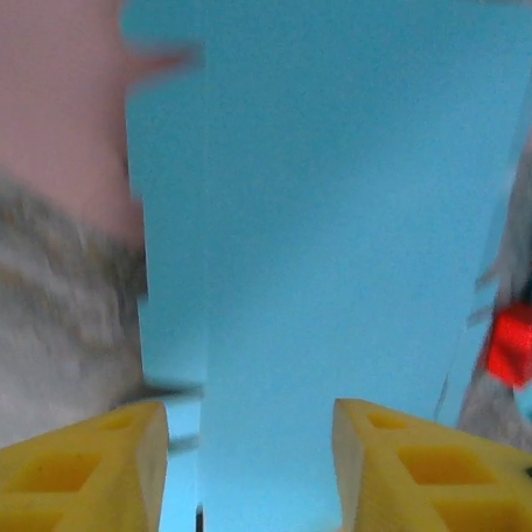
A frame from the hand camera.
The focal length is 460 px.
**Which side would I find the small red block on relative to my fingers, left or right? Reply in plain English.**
Right, judging by the image.

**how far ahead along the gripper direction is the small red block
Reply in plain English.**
222 mm.

